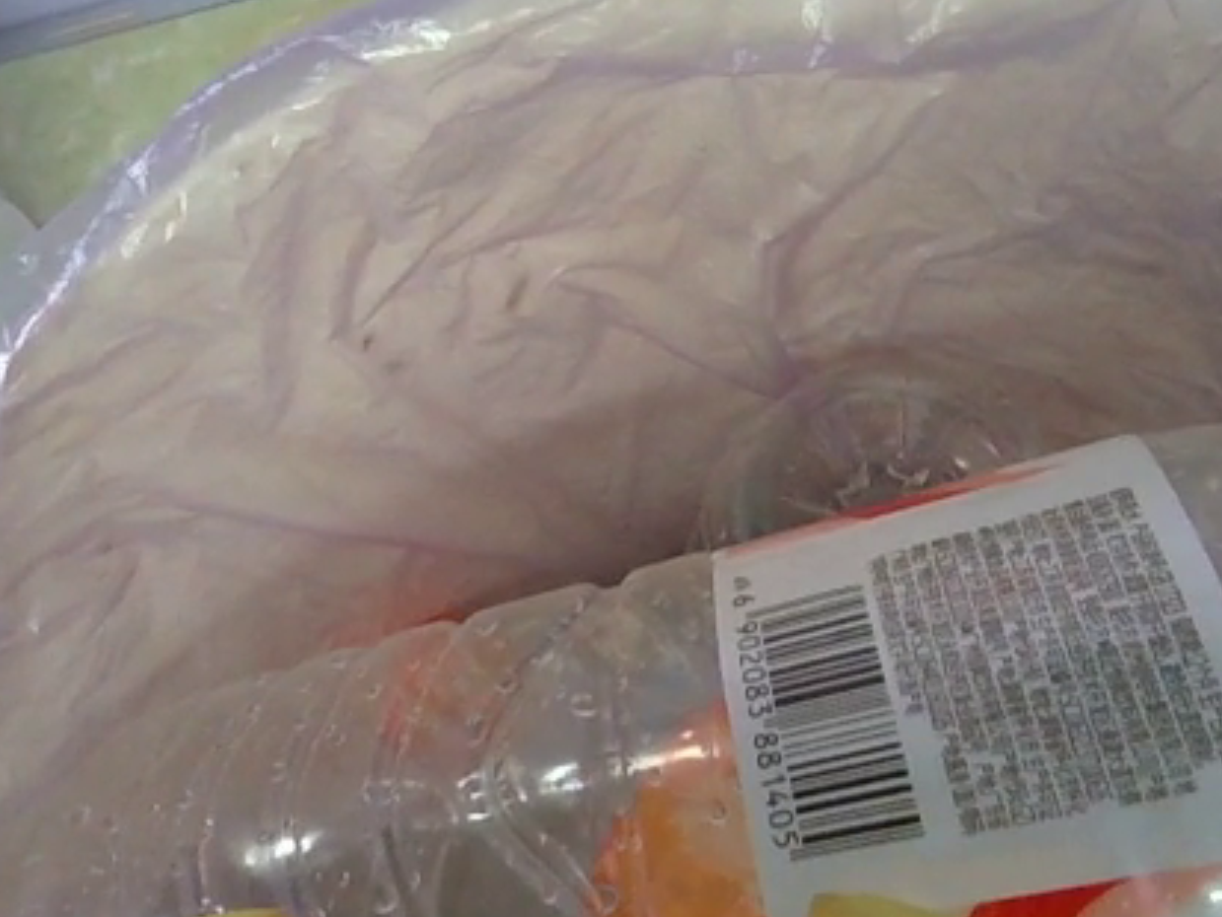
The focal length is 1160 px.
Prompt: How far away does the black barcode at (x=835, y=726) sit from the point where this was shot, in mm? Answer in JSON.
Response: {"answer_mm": 116}

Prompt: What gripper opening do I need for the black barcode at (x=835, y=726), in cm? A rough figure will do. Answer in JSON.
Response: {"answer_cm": 1}

